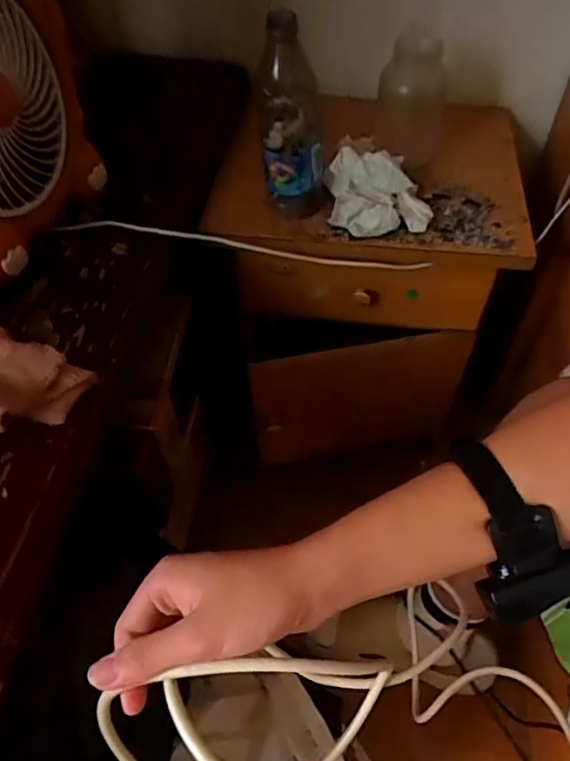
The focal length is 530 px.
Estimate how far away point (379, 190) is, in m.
0.587
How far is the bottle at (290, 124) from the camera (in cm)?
55.7
